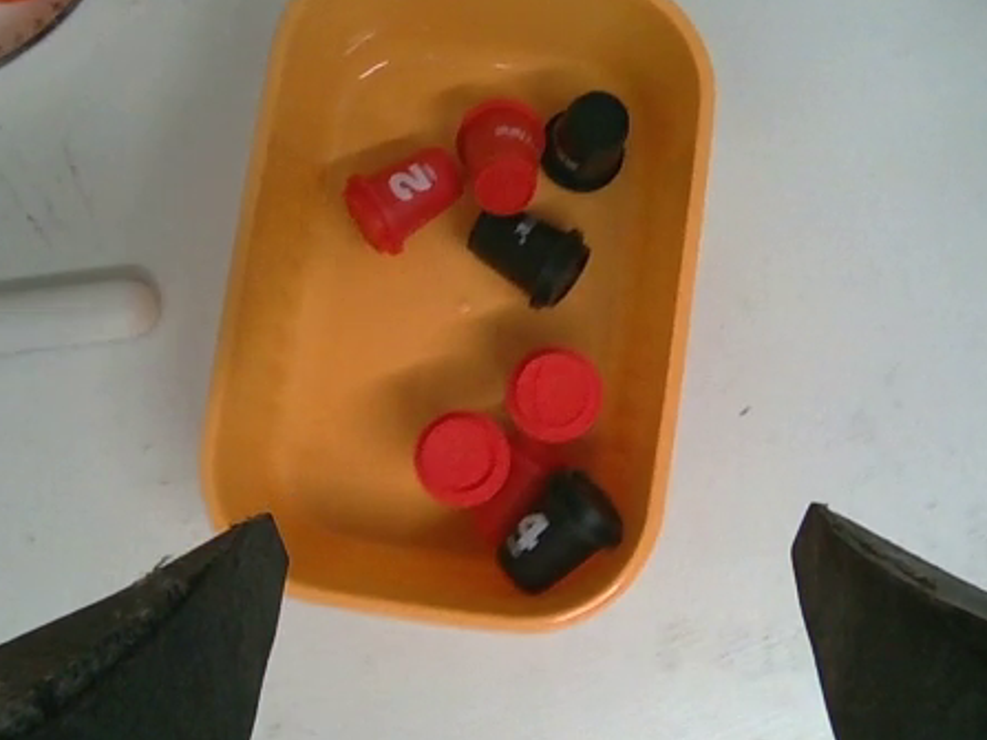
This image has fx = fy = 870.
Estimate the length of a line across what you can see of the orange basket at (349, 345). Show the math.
Actual span ≈ 16.2 cm
Edge pixels: (234, 253), (687, 317)
Apparent span = sqrt((687 - 234)^2 + (317 - 253)^2) = 457 px
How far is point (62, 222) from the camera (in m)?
0.373
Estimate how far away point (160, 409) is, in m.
0.368
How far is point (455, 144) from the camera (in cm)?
35.7
